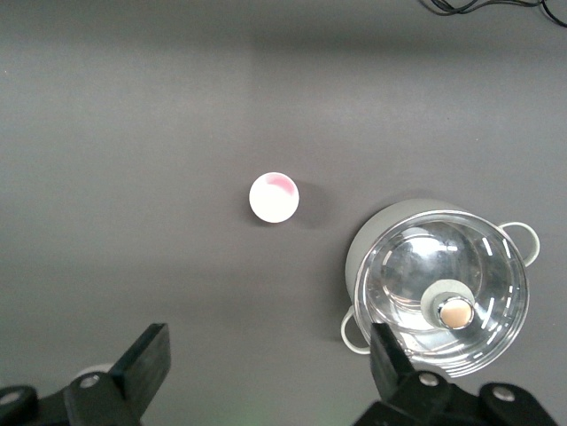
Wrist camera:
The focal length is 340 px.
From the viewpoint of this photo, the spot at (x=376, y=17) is 554 mm away.
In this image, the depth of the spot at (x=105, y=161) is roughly 621 mm.
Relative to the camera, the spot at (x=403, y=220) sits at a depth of 475 mm.
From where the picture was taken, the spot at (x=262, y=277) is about 631 mm away.
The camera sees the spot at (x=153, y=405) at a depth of 687 mm.
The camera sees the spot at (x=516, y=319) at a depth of 484 mm.
